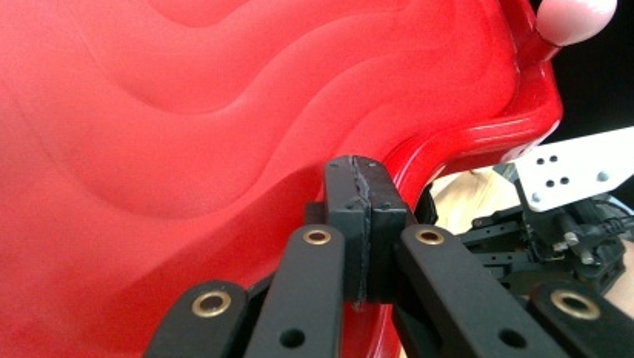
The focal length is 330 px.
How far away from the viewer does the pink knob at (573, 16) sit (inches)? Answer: 6.5 in
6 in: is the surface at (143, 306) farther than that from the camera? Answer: Nope
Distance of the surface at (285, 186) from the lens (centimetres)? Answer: 10.2 cm
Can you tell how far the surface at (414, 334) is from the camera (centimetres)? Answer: 7.1 cm
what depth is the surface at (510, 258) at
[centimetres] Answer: 23.3 cm
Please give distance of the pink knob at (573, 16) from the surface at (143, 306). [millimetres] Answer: 221 mm
